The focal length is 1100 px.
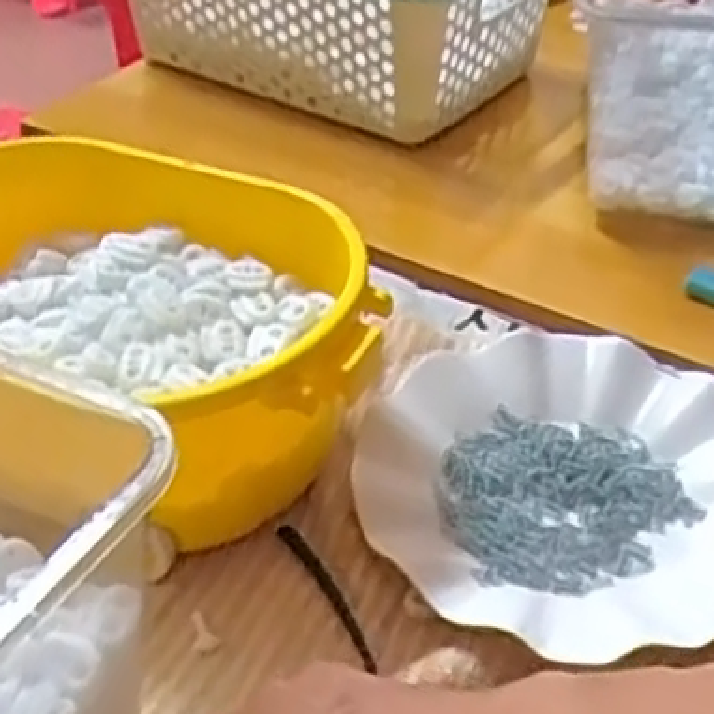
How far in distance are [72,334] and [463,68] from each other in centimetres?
37.8

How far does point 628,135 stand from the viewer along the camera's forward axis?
696 mm

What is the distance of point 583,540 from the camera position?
0.467 meters

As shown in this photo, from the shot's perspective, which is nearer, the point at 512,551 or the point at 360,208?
the point at 512,551

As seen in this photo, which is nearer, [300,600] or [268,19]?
[300,600]

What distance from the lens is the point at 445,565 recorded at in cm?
44.4

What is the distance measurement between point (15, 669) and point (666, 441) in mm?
303

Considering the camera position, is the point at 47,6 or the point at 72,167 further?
the point at 47,6

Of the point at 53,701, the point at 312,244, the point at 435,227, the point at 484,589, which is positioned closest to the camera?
the point at 53,701

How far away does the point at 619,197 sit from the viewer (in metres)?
0.674

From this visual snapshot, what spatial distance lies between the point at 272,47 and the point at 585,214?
25.4cm

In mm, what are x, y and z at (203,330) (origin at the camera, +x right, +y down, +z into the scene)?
(-67, -11, 480)

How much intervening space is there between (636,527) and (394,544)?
110 mm

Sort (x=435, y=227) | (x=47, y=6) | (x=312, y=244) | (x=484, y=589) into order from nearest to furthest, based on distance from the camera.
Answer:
(x=484, y=589)
(x=312, y=244)
(x=435, y=227)
(x=47, y=6)

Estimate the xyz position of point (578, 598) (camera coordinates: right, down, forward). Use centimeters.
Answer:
(8.9, 9.7, 44.5)

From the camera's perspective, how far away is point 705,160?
0.697 metres

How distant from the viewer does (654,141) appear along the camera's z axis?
27.56 inches

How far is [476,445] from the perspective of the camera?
506 mm

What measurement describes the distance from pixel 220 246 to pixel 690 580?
0.261 meters

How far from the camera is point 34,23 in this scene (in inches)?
87.19

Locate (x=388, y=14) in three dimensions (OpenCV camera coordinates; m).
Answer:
(0.020, -0.214, 0.685)

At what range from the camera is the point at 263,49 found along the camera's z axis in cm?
77.3

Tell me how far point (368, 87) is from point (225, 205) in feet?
0.837
